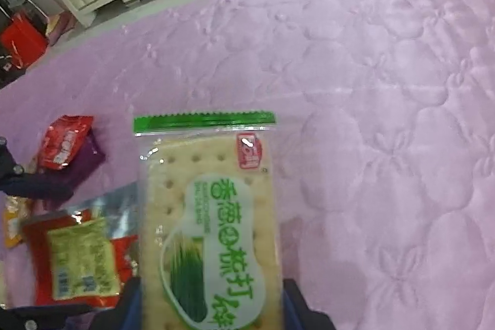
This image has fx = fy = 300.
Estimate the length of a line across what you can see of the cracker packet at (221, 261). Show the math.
True size ≈ 5.0 cm
Endpoints: (140, 261), (278, 261)
Size in the image = 278 - 140 = 138 px
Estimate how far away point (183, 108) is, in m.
0.234
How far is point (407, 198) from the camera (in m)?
0.144
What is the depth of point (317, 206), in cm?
16.5
